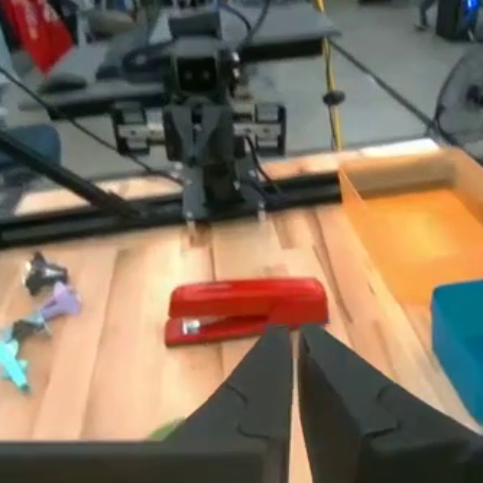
To fit around the red stapler, the fingers should spread 2.5 in.
A ruler laid along the red stapler would read about 6.6 in.
The vector from the removers near (35, 321) to the red stapler near (248, 310) has a length of 10.0 in.
The camera depth at the removers is 21.6 in.
